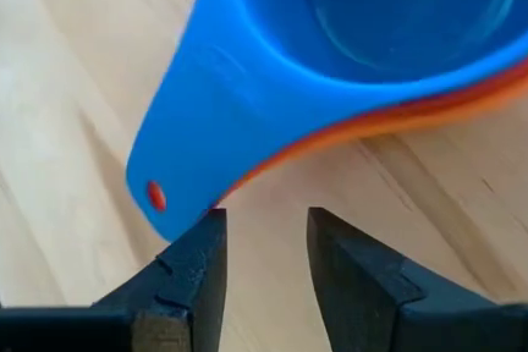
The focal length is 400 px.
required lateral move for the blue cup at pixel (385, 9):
right
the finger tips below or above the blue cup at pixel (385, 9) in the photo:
below
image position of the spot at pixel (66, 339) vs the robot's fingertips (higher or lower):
lower
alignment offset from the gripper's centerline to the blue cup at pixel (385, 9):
right 1.5 inches and up 2.2 inches
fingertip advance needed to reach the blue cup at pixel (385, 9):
1.5 inches
